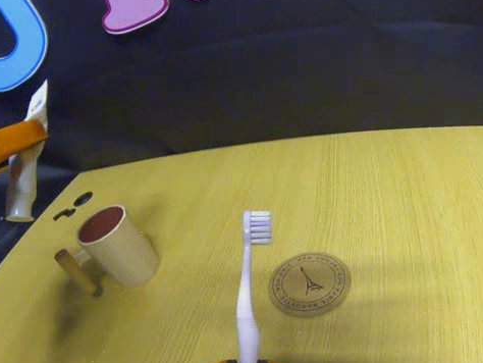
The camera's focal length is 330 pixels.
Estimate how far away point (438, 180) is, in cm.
39.0
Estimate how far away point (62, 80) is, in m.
0.51
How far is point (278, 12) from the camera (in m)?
0.37
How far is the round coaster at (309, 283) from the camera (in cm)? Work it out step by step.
Real span ≈ 8.6 cm
Edge pixels: (269, 285), (349, 285)
Span in the image = 349 − 269 = 80 px
Depth = focal length × real span / span in the image = 330 × 8.6 / 80 = 35.5 cm
